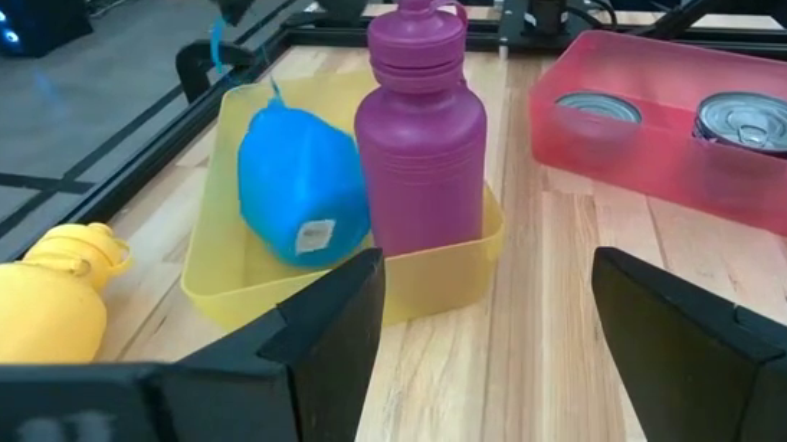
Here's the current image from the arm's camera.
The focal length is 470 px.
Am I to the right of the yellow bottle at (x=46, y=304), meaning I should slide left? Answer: Yes
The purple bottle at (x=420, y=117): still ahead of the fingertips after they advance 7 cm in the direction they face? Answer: Yes
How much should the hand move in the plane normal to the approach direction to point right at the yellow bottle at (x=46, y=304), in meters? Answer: Left: 0.237 m / down: 0.093 m
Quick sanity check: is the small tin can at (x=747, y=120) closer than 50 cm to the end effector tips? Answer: Yes
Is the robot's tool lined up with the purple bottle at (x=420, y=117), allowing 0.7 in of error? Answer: No
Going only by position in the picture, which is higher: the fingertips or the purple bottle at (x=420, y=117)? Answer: The purple bottle at (x=420, y=117)
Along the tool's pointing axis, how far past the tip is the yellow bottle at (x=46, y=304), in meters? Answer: About 0.121 m
